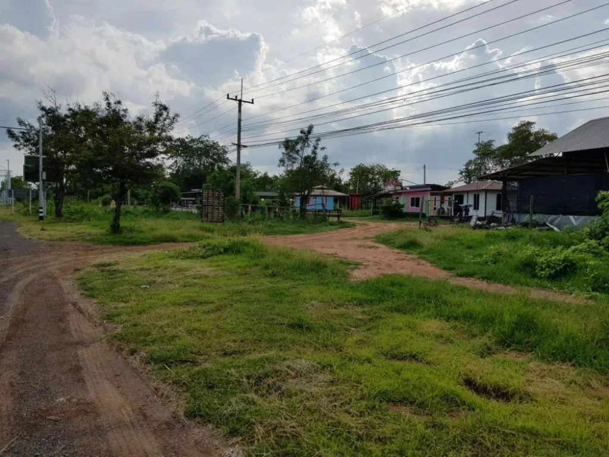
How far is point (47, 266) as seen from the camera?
31.5 ft

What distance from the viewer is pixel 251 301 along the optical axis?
6.08 m

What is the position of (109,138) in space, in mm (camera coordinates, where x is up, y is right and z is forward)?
(3563, -7753, 15414)

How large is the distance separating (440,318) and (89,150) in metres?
15.7

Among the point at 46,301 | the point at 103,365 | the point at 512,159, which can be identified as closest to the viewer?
the point at 103,365

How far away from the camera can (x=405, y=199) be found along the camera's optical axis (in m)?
39.6

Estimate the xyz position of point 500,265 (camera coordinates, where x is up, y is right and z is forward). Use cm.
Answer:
(-89, 470, 928)

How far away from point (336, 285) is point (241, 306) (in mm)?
2099

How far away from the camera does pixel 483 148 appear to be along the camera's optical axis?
46656 millimetres

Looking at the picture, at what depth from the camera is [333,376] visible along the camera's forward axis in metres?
3.51

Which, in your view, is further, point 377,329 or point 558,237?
point 558,237

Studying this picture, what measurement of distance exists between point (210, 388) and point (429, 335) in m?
2.67

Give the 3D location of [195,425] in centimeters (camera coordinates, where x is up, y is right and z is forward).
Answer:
(-145, -80, 287)

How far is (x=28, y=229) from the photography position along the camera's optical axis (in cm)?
1947

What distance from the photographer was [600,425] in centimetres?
280

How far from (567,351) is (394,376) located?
2.12 m

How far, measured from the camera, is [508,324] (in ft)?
15.7

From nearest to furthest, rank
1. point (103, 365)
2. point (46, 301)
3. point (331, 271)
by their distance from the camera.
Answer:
point (103, 365) → point (46, 301) → point (331, 271)

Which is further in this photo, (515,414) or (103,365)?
(103,365)

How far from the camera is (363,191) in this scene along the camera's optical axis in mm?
56812

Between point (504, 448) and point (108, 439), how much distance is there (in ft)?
8.72

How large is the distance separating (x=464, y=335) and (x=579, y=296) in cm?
355

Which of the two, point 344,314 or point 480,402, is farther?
point 344,314
